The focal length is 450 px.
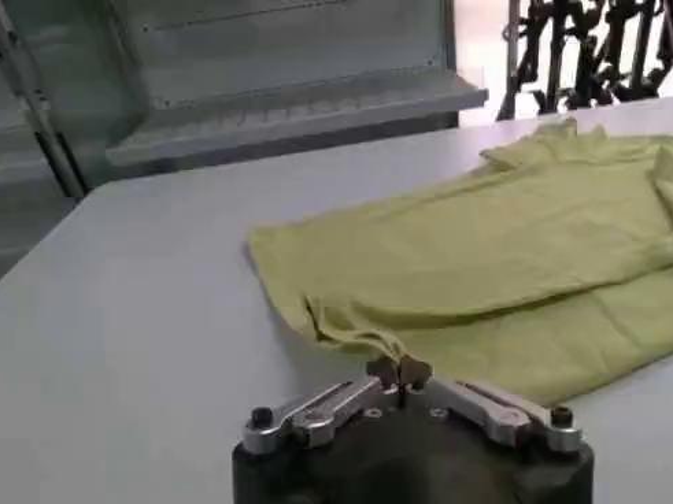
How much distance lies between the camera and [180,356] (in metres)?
0.319

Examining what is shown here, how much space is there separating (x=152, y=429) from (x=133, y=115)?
3.949ft

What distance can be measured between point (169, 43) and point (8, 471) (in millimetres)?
1271

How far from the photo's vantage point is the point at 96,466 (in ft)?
0.827

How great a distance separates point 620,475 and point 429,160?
423 millimetres

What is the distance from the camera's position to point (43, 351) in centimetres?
35.1

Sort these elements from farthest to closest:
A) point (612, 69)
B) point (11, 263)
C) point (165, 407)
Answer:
1. point (11, 263)
2. point (612, 69)
3. point (165, 407)

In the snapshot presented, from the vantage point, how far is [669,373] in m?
0.236

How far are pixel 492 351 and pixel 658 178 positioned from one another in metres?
0.302

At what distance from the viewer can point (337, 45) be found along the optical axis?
130.9 cm

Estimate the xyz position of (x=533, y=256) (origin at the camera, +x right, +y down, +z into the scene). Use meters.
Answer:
(0.157, 0.004, 0.348)

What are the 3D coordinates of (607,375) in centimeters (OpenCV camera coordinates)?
(15.1, 6.9, 23.9)

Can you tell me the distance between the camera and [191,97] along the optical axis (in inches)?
53.42

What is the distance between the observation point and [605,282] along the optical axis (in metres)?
0.307

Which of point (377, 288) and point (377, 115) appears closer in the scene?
point (377, 288)

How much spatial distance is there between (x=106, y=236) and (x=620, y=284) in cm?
49.9

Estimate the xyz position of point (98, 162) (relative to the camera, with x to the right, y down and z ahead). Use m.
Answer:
(-0.533, -0.202, 1.058)

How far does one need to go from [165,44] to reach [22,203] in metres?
0.680

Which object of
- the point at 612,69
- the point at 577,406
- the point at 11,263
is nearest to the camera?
the point at 577,406

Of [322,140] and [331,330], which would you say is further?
[322,140]

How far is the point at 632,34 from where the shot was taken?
1.180 metres

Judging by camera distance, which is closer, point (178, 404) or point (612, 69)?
point (178, 404)

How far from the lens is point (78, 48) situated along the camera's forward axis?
1.060 meters
